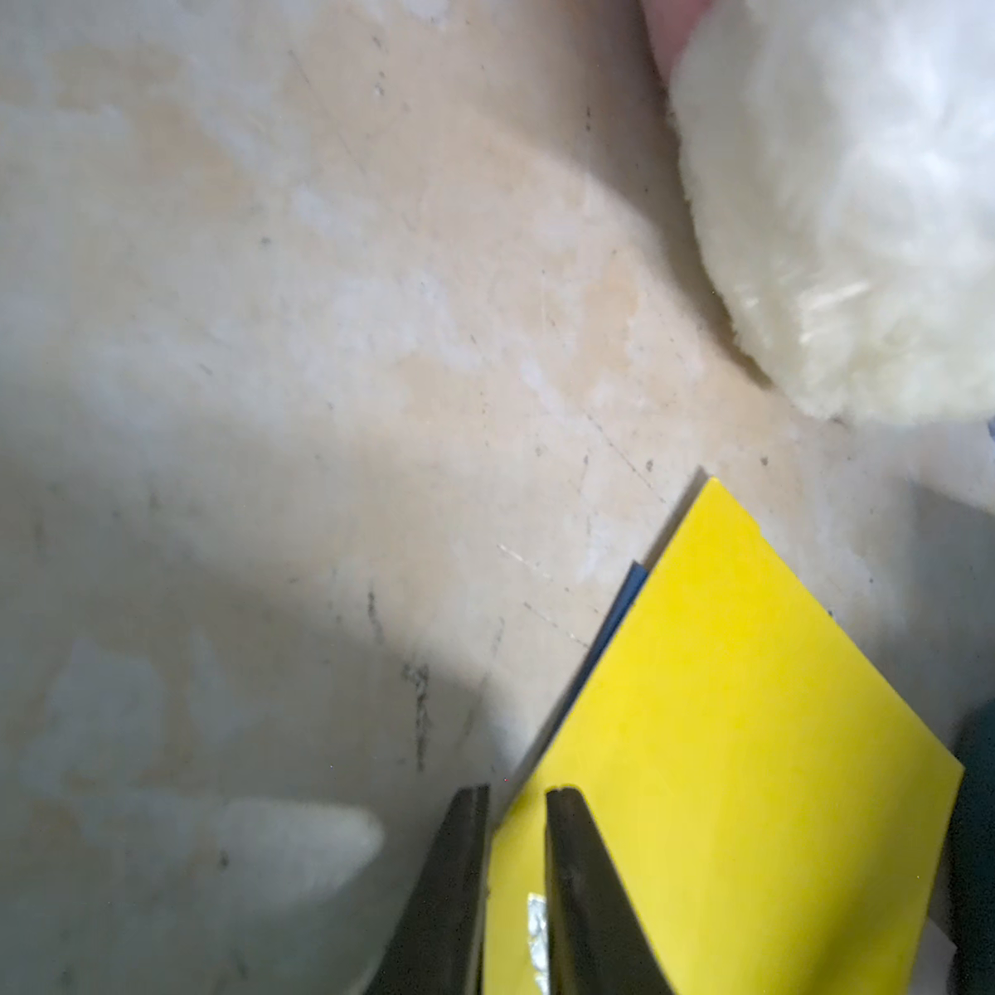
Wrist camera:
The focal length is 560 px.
my fingertips and the smooth yellow envelope: how far apart?
(A) 4.1cm
(B) 2.5cm
(C) 10.8cm
(D) 6.7cm
D

